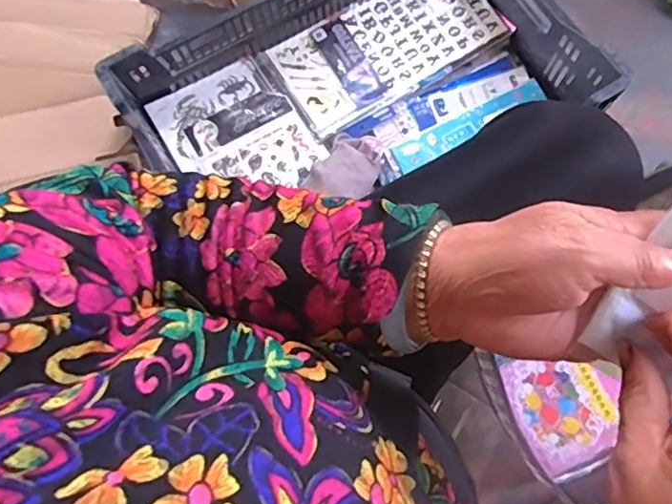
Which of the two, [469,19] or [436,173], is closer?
[436,173]

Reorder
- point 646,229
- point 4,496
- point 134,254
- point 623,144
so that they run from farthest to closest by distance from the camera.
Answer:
point 623,144
point 134,254
point 646,229
point 4,496

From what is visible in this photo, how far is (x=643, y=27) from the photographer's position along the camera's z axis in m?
0.881

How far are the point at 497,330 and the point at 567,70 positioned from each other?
66.7 centimetres

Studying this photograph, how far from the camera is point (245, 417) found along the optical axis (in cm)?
22.4

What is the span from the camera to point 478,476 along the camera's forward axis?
0.791 meters

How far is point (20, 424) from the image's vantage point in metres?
0.172

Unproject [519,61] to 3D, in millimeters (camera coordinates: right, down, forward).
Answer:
(301, -312, 865)

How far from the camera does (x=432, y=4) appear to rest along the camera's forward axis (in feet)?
2.837

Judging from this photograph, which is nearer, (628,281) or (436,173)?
(628,281)

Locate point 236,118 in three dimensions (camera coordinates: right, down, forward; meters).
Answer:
(-0.149, -0.205, 0.843)

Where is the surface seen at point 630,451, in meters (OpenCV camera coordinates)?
(0.121, 0.081, 0.232)

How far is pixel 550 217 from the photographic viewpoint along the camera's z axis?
243 millimetres

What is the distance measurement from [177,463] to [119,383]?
3.2cm

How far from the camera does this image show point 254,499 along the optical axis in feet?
0.684

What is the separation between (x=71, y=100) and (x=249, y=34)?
28.4 cm

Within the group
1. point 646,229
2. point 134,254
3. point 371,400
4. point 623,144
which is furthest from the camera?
point 623,144

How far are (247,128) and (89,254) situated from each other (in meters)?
0.613

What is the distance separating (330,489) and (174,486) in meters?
0.065

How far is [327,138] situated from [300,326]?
0.570m

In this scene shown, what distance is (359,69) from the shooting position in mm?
852

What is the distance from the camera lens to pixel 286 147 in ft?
2.739

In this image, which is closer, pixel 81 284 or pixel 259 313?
pixel 81 284
